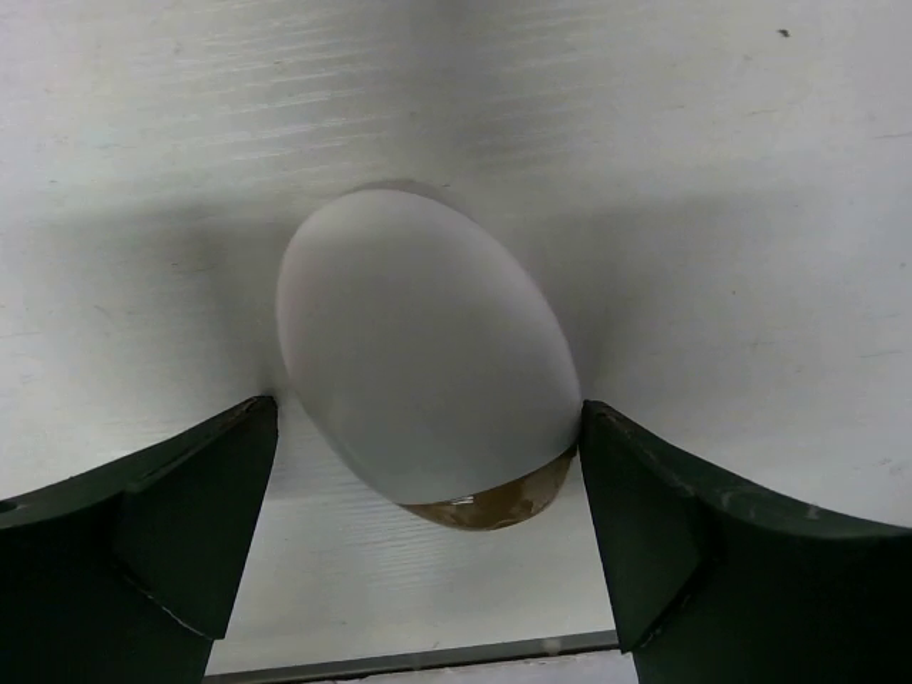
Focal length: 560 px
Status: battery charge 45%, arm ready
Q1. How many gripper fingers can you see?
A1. Two fingers

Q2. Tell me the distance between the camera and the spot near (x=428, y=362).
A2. Around 13.1 centimetres.

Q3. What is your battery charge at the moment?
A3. 45%

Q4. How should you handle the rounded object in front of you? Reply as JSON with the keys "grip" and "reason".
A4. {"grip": "close gently and evenly on both sides", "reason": "its smooth, curved surface could slip out of the fingers"}

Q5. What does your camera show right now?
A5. A smooth, rounded pale grey object with a shiny brown part at its lower end sits on a whitish surface between two dark gripper fingers.

